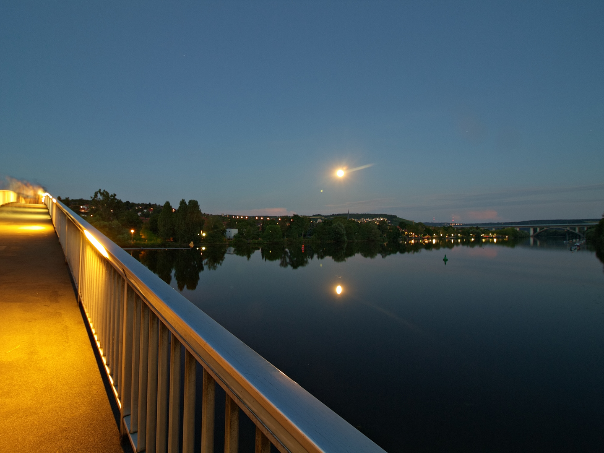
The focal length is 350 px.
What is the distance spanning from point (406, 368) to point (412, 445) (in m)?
7.01

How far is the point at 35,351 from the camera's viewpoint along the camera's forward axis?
108 inches

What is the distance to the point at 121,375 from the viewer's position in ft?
6.73

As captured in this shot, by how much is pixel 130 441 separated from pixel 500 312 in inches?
1572

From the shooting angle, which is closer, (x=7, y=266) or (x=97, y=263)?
(x=97, y=263)

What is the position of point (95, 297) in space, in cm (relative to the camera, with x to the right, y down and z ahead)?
(-171, 59, 284)

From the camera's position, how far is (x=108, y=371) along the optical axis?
2405 millimetres

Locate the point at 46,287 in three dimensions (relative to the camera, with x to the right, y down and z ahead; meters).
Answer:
(-3.22, 0.78, 4.30)

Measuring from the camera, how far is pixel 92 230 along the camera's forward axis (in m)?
3.05

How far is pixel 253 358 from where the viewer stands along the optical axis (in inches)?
33.8

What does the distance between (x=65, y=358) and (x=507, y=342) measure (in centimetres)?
3188

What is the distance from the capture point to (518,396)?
68.2ft

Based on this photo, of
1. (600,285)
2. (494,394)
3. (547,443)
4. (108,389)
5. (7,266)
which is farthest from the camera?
(600,285)

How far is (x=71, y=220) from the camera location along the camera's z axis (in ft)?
16.4

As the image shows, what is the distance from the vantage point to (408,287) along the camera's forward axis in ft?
154

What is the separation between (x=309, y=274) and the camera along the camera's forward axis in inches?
2235

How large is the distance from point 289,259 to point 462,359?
52.1 metres

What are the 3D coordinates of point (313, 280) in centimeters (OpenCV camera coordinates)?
(169, 812, 5232)

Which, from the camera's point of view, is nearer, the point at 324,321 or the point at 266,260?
the point at 324,321

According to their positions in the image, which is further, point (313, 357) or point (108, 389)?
point (313, 357)

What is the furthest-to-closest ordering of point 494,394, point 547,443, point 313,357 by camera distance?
1. point 313,357
2. point 494,394
3. point 547,443

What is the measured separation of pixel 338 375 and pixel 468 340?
12092mm

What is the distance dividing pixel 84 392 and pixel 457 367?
25946 mm
